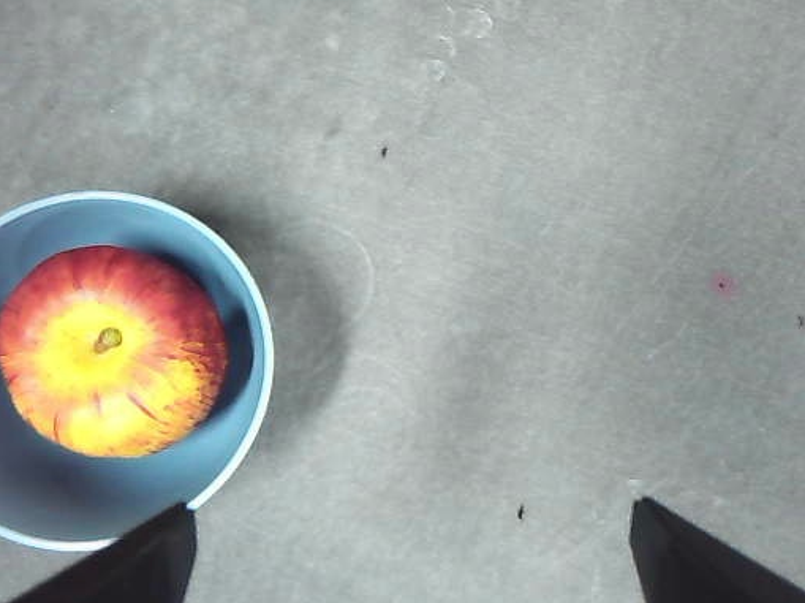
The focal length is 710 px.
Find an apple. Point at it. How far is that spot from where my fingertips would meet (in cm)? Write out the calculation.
Where the fingertips would meet: pixel (420, 523), depth ≈ 12.3 cm
Apple: pixel (108, 339), depth ≈ 23.0 cm
Ahead = object depth - fingertip depth = 23.0 - 12.3 = 10.7 cm
Right of the fingertips ≈ -9.9 cm
Down from the fingertips ≈ -3.4 cm
Straight-line distance = √(ahead² + right² + down²) = √(10.7² + (-9.9)² + (-3.4)²) = 15.0 cm
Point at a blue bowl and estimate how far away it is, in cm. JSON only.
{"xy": [38, 493], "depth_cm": 25.0}
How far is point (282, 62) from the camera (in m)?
0.32
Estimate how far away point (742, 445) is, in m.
0.30
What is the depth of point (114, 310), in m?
0.23
